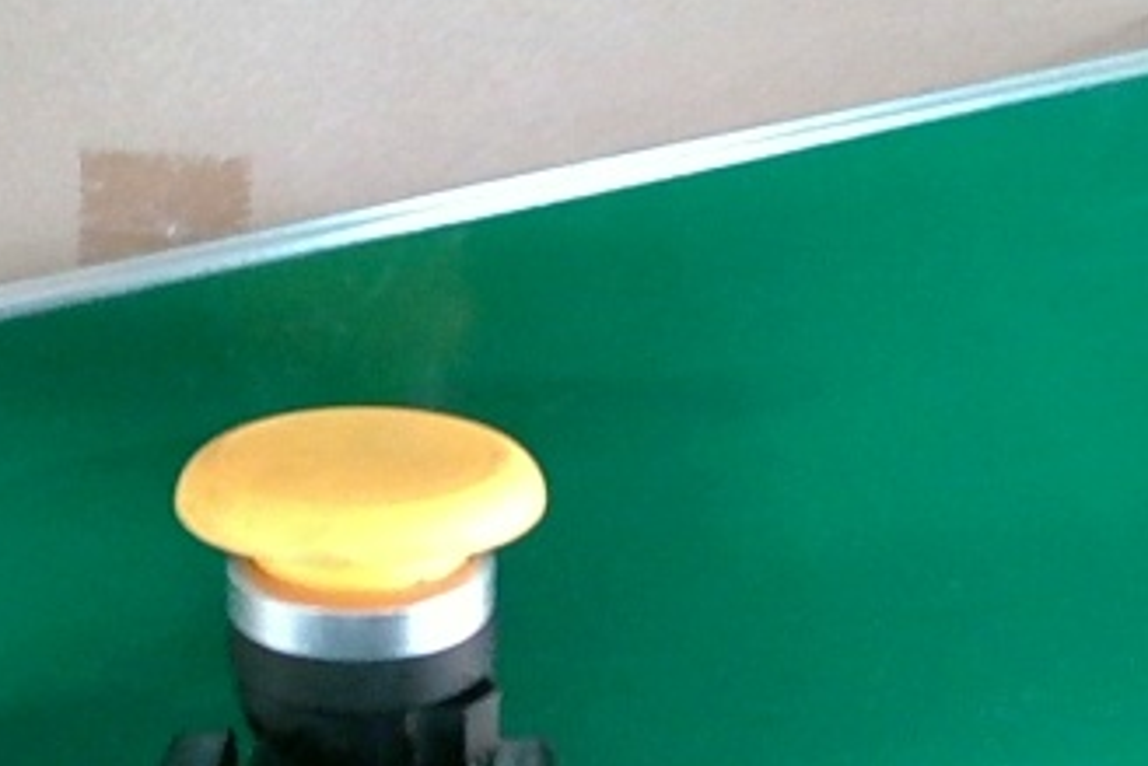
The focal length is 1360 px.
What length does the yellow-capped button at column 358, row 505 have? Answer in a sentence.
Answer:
At its longest, the yellow-capped button at column 358, row 505 measures roughly 39 mm.
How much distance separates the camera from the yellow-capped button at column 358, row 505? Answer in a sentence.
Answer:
The z-distance from the camera to the yellow-capped button at column 358, row 505 is 139 mm.
